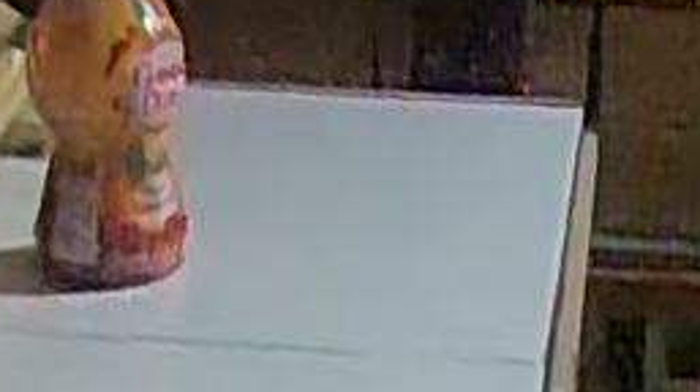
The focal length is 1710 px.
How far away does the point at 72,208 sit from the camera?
2.271 feet

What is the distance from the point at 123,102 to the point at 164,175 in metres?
0.040

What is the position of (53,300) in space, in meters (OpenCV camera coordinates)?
(-0.115, 0.041, 0.683)

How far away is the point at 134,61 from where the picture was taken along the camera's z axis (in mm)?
677

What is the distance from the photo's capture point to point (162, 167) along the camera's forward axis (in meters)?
0.700

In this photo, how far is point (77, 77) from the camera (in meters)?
0.668

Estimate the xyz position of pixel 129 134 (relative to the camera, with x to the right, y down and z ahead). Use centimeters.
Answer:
(-8.7, -2.4, 68.6)

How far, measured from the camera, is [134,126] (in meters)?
0.687

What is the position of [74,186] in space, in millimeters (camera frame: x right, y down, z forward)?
(-108, -4, 688)

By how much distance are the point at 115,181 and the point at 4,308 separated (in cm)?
6.7

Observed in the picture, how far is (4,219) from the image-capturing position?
33.65 inches

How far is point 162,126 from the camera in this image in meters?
0.695

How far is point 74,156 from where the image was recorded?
2.255ft

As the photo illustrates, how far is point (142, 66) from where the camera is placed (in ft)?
2.238
